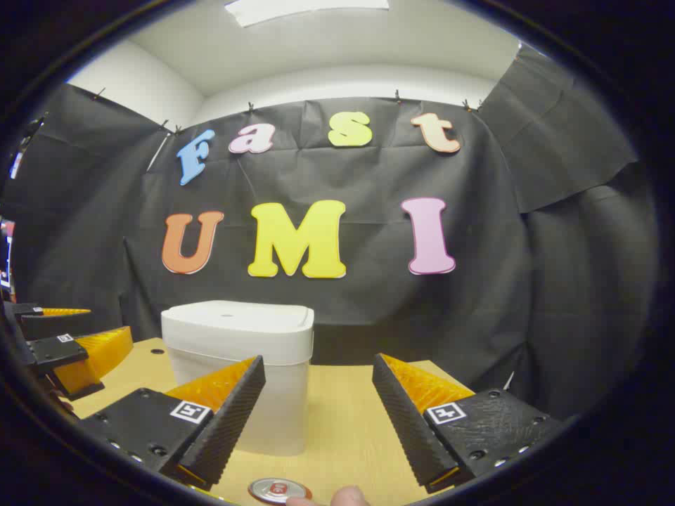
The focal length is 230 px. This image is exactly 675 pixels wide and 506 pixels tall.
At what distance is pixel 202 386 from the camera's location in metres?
0.083

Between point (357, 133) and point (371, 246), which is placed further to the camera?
point (357, 133)

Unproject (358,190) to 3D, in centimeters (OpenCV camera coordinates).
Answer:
(8.0, -26.7, 80.6)

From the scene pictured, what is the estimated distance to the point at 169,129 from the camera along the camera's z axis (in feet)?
3.250

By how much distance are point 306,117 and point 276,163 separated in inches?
13.57

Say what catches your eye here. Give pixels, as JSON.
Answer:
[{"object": "pop can", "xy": [279, 490]}]

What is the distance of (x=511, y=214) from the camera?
2.147 ft

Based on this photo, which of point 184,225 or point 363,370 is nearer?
point 363,370

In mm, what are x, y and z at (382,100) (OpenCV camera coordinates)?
(248, -889, 883)

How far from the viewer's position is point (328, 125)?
0.887 meters

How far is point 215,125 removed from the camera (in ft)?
3.193

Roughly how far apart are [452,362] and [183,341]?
2.733ft

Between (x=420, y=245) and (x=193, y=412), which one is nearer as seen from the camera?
(x=193, y=412)

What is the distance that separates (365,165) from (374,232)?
0.325 meters

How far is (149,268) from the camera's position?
0.769m

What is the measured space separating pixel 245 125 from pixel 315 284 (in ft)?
3.324

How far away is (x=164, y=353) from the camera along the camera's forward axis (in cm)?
55.9

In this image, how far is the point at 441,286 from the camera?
0.691 m
